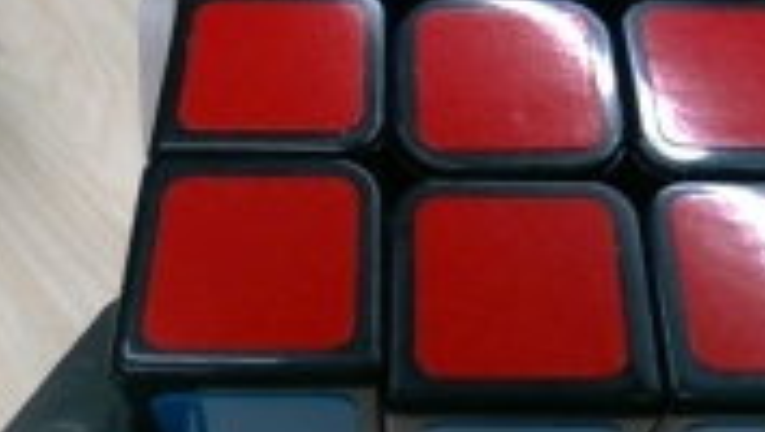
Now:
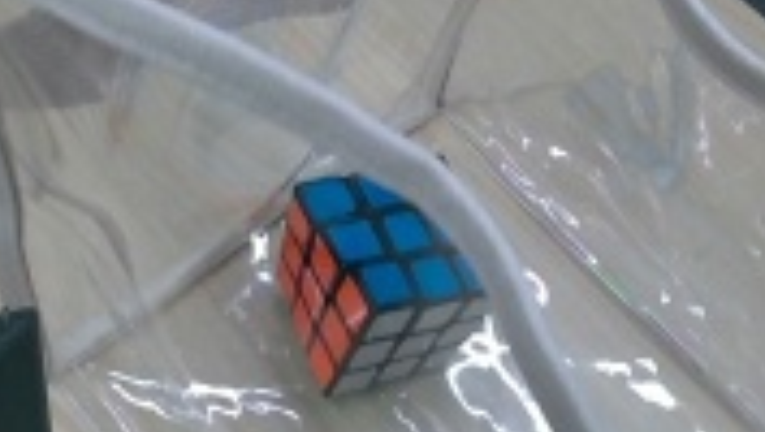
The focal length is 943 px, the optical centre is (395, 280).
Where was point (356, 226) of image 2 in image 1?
hidden
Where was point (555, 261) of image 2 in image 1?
hidden
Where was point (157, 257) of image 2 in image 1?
hidden
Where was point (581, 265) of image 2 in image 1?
hidden
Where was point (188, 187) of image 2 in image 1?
hidden
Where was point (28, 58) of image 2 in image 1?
out of view
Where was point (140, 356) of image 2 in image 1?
hidden
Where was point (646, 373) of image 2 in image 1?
out of view
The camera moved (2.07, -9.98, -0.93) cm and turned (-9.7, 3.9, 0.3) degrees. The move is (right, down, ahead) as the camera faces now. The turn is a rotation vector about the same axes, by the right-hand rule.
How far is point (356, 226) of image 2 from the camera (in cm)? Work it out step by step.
Same point in image 1: hidden, so can't triangulate
Depth by eye ≈ 30.6 cm
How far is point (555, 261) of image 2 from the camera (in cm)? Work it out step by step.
Same point in image 1: hidden, so can't triangulate
Depth by eye ≈ 38.5 cm
